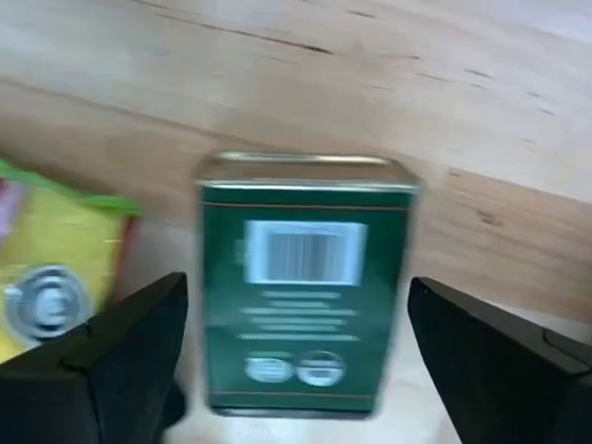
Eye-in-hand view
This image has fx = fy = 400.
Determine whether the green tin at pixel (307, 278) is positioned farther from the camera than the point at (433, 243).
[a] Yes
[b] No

b

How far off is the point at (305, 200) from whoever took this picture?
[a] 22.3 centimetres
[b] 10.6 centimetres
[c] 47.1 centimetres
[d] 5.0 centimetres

b

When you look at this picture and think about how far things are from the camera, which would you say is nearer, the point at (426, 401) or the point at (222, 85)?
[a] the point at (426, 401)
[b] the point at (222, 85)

b

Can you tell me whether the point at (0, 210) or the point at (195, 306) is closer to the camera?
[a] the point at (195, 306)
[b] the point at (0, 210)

b

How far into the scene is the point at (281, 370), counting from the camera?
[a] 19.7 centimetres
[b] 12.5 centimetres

b

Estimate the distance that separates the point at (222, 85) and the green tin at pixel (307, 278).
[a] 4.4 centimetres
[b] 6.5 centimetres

b

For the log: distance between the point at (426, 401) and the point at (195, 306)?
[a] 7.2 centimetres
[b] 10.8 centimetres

b

